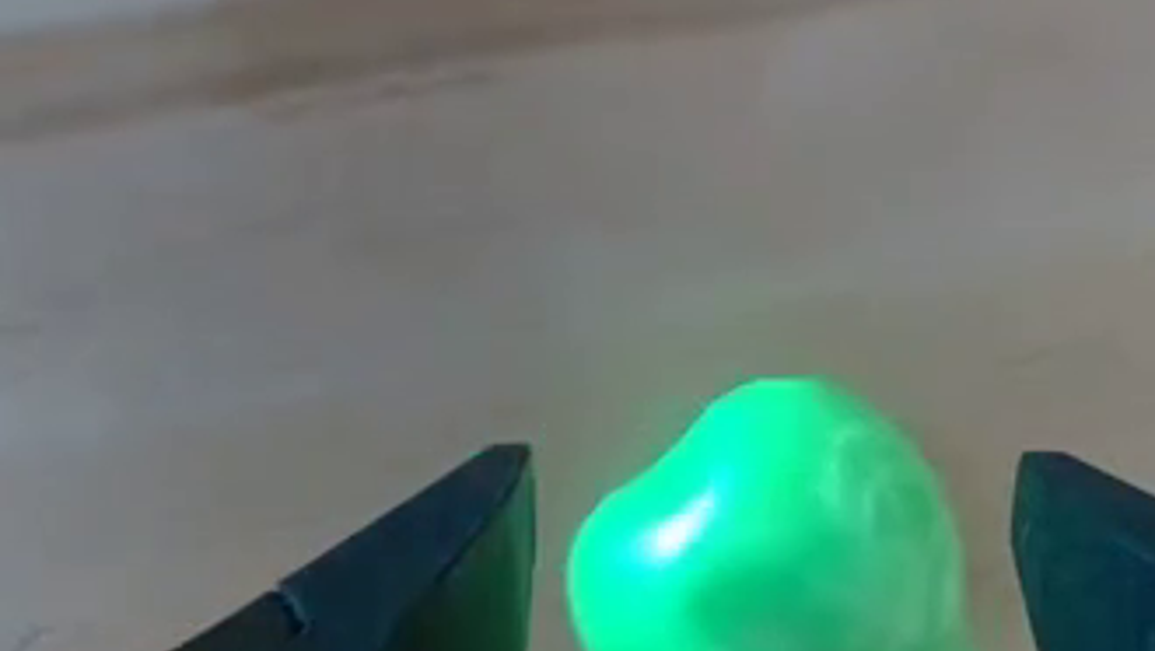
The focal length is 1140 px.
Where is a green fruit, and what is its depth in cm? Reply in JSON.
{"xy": [764, 572], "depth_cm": 12.5}
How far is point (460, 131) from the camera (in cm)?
12.5
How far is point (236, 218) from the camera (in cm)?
12.1
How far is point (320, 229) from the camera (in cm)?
12.4
